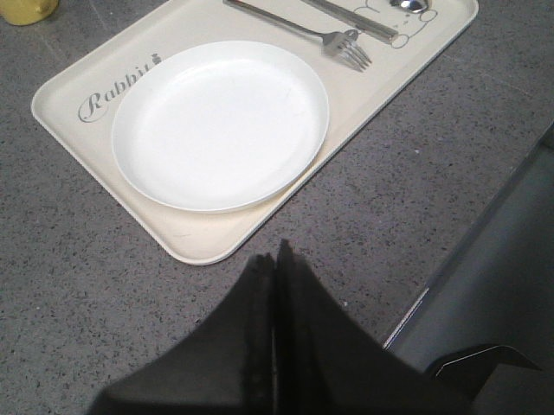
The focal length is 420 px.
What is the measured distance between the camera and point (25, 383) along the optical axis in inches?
11.03

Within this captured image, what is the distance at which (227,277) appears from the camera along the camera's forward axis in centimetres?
30.3

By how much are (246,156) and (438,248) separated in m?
0.164

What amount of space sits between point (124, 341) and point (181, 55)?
0.834ft

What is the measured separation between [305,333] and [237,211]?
0.250 meters

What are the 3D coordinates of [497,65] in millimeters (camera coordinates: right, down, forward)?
(195, -109, 380)

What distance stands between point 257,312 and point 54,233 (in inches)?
12.03

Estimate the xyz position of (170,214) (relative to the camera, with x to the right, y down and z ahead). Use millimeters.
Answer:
(-84, 21, 332)

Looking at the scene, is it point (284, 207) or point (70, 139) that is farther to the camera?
point (70, 139)

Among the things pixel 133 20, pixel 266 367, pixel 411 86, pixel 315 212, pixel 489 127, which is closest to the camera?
pixel 266 367

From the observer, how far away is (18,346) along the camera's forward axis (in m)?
0.294

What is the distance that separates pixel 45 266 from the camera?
32.3 cm

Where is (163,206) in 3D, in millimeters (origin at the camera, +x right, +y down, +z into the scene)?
(-90, 14, 336)

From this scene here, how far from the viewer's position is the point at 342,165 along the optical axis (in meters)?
0.343

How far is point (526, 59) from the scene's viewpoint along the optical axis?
38.0 centimetres

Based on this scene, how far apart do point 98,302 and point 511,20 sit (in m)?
0.438

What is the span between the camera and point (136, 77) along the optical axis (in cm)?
42.2

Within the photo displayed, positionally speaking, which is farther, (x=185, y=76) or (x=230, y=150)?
(x=185, y=76)

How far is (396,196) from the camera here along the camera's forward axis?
1.057 ft

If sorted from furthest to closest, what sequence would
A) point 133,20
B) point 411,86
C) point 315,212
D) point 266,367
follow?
point 133,20
point 411,86
point 315,212
point 266,367

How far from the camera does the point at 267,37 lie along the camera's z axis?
433 millimetres

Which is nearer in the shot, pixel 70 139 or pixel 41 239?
pixel 41 239

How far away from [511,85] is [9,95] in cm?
47.4
